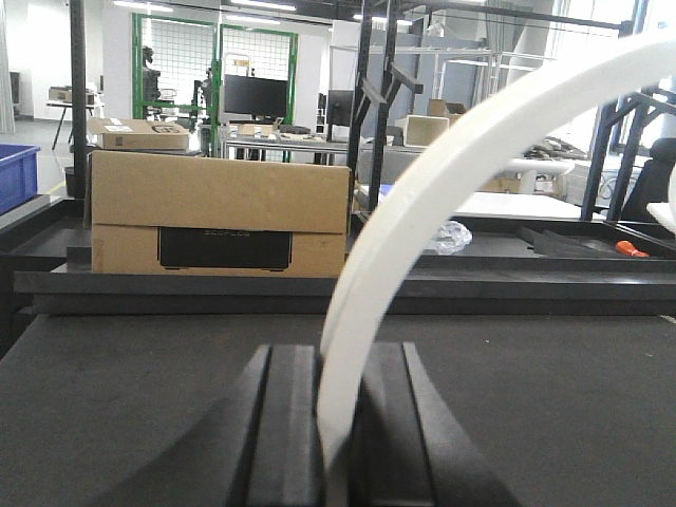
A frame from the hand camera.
(1) Tell me the distance from the viewpoint to the white curved PVC pipe at (444, 157). (in cm) Round it.
Solution: ~8 centimetres
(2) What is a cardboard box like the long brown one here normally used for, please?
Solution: Packing, storing or shipping items
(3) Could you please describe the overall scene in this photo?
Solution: The photo shows an indoor workspace with a dark work surface in the foreground and a curved white object rising up from between dark gripper fingers. Behind it are a long cardboard box, metal frames and tables holding various equipment. The background is bright, with ceiling lights and a green-framed mesh panel.
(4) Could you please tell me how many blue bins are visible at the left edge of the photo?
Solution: One
(5) How do point (35, 337) and point (462, 462) compare, which is closer to the camera?
Solution: point (462, 462)
(6) Estimate the distance from the camera to point (160, 446). (in cm) Round it.
Solution: ~62 centimetres
